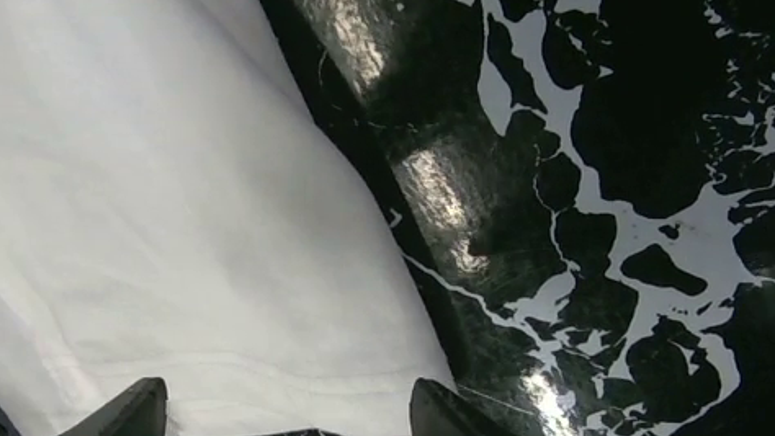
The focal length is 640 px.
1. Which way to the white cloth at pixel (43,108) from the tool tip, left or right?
Left.
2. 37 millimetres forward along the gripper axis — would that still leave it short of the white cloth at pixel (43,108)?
Yes.
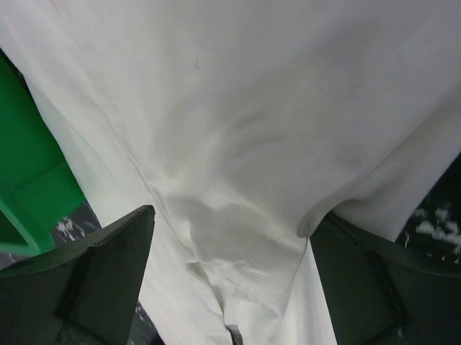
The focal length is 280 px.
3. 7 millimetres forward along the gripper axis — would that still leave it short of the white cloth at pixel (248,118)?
Yes.
